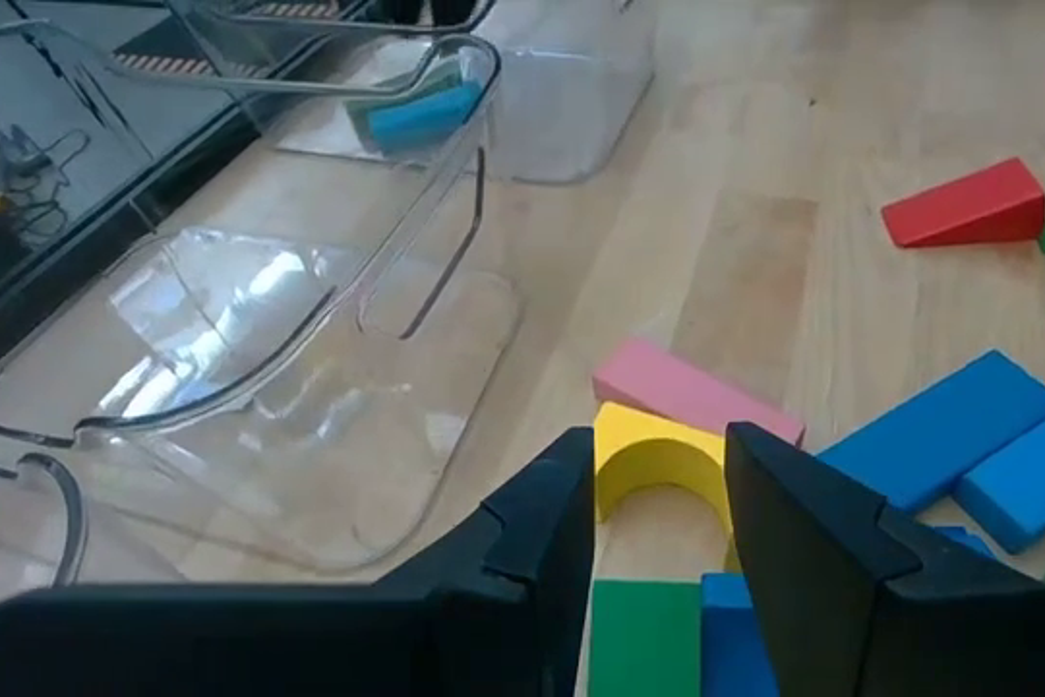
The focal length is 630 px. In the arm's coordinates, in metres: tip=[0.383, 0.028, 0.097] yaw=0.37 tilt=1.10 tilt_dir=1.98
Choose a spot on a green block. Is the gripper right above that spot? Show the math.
Green block: at (641, 630)
Spot straight below the gripper: (657, 621)
Error right in the picture ≈ -0.005 m
Error up in the picture ≈ -0.002 m
Picture right, in the arm's axes = (cos(yaw), sin(yaw)) = (cos(0.37), sin(0.37)) = (0.932, 0.362)
Picture up, in the arm's axes = (-sin(yaw), cos(yaw)) = (-0.362, 0.932)
Move = error right × picture right + error up × picture up = -0.005 × (0.932, 0.362) + (-0.002) × (-0.362, 0.932) = (-0.004, -0.004) m
New position = tip + move = (0.383, 0.028) + (-0.004, -0.004) = (0.379, 0.024) m
Length of the move = √((-0.004)² + (-0.004)²) = 0.006 m
Lined up (within 0.02 m)? 0.006 < 0.02, so yes
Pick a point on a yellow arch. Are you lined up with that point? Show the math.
Yellow arch: at (656, 465)
Spot straight below the gripper: (657, 621)
Error right in the picture ≈ 0.002 m
Error up in the picture ≈ 0.052 m
Picture right, in the arm's axes = (cos(yaw), sin(yaw)) = (cos(0.37), sin(0.37)) = (0.932, 0.362)
Picture up, in the arm's axes = (-sin(yaw), cos(yaw)) = (-0.362, 0.932)
Move = error right × picture right + error up × picture up = 0.002 × (0.932, 0.362) + 0.052 × (-0.362, 0.932) = (-0.017, 0.049) m
New position = tip + move = (0.383, 0.028) + (-0.017, 0.049) = (0.366, 0.077) m
Length of the move = √((-0.017)² + 0.049²) = 0.052 m
Lined up (within 0.02 m)? 0.052 ≥ 0.02, so no
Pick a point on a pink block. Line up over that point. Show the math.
Pink block: at (695, 393)
Spot straight below the gripper: (657, 621)
Error right in the picture ≈ 0.017 m
Error up in the picture ≈ 0.079 m
Picture right, in the arm's axes = (cos(yaw), sin(yaw)) = (cos(0.37), sin(0.37)) = (0.932, 0.362)
Picture up, in the arm's axes = (-sin(yaw), cos(yaw)) = (-0.362, 0.932)
Move = error right × picture right + error up × picture up = 0.017 × (0.932, 0.362) + 0.079 × (-0.362, 0.932) = (-0.013, 0.080) m
New position = tip + move = (0.383, 0.028) + (-0.013, 0.080) = (0.370, 0.108) m
Length of the move = √((-0.013)² + 0.080²) = 0.081 m
Lined up before the move (within 0.02 m)? 0.081 ≥ 0.02, so no
